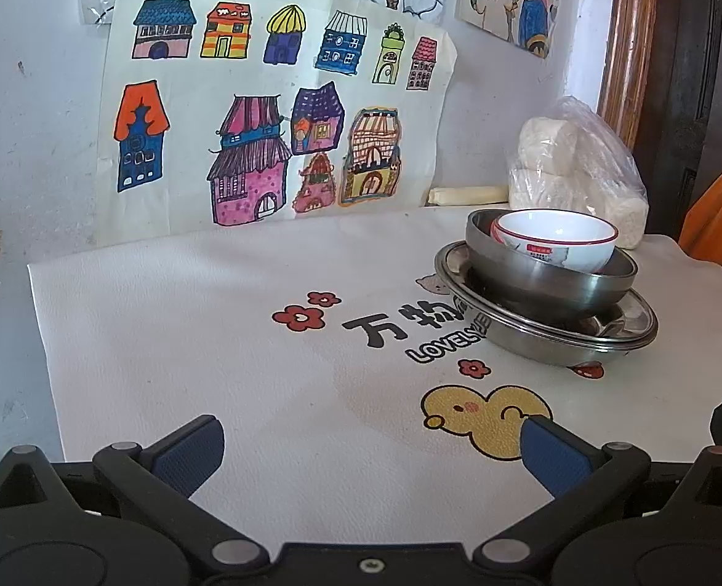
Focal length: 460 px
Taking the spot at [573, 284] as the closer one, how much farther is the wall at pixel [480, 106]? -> Approximately 29.5 cm.
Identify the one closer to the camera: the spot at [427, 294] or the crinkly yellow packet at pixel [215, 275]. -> I can't spot any crinkly yellow packet.
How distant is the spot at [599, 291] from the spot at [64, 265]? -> Just about 35.9 cm.
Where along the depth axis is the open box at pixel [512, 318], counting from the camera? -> I don't see any open box in this image.
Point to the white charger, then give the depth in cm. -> There isn't a white charger in this view.
